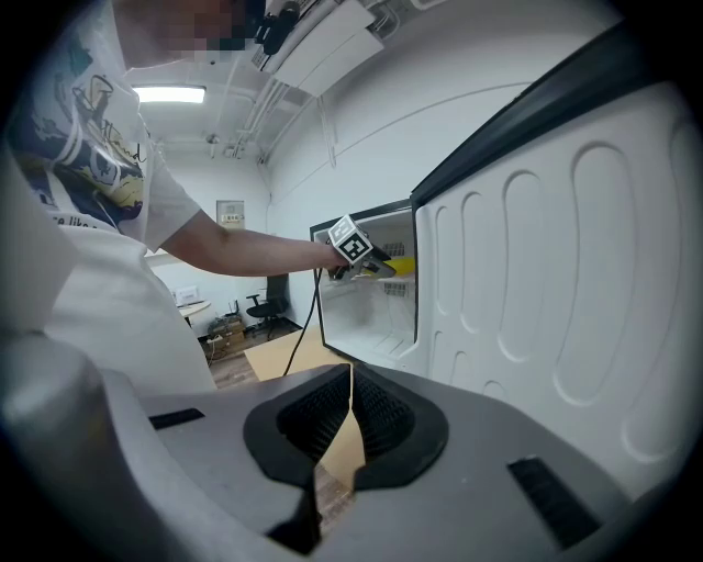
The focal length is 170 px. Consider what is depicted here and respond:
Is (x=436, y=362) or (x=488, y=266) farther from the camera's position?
(x=436, y=362)

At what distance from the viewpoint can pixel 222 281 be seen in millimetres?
2285

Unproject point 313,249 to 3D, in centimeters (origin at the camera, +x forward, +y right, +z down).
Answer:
(37.7, -9.1, -6.9)

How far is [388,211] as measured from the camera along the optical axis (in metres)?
0.35

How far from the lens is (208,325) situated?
208.8 centimetres

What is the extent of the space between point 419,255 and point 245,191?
10.804 ft

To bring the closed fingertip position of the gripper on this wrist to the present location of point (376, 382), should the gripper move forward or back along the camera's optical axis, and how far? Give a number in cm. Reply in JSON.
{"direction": "back", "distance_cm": 2.6}

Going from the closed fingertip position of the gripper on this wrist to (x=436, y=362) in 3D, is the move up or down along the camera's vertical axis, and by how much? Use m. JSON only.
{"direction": "down", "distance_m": 0.083}

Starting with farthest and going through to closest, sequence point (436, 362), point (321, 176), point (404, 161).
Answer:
point (321, 176) > point (404, 161) > point (436, 362)

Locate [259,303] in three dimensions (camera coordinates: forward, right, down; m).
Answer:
(2.663, -1.620, 0.424)

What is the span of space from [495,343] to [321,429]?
160 millimetres

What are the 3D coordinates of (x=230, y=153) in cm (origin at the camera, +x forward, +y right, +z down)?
(201.4, -206.9, -213.4)

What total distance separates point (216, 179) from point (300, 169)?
1.58 m

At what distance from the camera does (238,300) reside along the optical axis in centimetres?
246.5

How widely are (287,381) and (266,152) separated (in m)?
3.57

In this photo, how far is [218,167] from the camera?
6.582ft

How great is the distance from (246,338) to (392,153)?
9.692ft

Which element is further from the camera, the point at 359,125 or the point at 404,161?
the point at 359,125

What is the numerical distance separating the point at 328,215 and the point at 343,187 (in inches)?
12.95

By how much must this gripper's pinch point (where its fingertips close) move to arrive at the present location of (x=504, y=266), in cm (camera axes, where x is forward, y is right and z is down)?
(0.4, 13.4, -6.4)

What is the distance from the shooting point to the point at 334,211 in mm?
1575

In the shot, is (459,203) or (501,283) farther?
(459,203)

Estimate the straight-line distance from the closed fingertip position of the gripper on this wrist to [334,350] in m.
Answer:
0.52

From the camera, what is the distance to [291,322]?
2.75 m

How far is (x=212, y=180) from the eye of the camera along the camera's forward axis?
1.99 meters

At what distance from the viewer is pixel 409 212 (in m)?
0.33

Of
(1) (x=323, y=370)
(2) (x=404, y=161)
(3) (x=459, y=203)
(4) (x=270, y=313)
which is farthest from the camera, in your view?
(4) (x=270, y=313)
